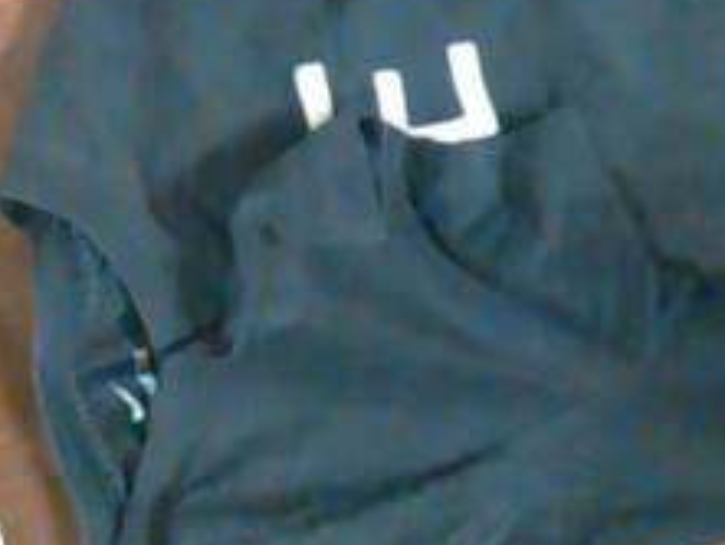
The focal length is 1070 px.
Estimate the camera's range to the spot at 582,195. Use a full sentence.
The distance between the camera and the spot at 582,195 comes out to 44.2cm.
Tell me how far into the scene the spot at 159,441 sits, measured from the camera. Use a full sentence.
The spot at 159,441 is at a depth of 41.3cm.
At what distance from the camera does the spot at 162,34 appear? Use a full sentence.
From where the picture was taken, the spot at 162,34 is about 45.2cm away.
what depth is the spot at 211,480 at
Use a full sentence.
The spot at 211,480 is at a depth of 40.8cm.
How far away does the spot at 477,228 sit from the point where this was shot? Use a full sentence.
The distance between the lens and the spot at 477,228 is 43.7cm.
